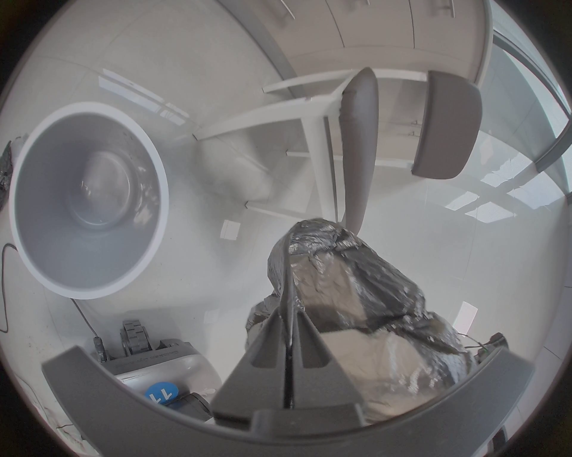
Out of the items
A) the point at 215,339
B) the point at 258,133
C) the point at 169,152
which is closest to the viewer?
the point at 169,152

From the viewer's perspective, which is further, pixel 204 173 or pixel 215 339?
pixel 215 339

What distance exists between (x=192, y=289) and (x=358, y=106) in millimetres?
696

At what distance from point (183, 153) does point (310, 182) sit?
2.911 ft

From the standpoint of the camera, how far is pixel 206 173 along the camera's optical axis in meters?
0.450

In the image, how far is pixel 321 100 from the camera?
17.5 centimetres

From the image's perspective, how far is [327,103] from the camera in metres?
0.173

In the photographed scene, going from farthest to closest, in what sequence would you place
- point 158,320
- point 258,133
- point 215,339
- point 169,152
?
point 215,339 → point 258,133 → point 158,320 → point 169,152

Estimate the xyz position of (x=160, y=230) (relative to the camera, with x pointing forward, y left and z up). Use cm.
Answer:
(17.8, 17.4, -0.4)

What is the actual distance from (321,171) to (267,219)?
540 millimetres

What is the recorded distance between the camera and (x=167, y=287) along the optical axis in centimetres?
41.9

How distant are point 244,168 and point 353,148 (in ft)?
1.567

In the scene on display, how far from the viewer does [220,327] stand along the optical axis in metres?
0.685

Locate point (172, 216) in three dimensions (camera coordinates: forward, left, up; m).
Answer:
(0.390, 0.336, 0.036)

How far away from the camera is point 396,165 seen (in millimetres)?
526

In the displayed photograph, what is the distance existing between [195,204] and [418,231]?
1161 mm

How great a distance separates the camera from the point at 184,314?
491 mm

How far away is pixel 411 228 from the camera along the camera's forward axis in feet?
2.602

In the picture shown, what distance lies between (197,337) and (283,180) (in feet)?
2.967

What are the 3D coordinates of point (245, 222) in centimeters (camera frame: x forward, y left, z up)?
(66.6, 17.9, 2.4)

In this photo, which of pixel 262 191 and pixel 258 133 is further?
pixel 262 191

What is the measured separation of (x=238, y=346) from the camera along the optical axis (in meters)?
0.886
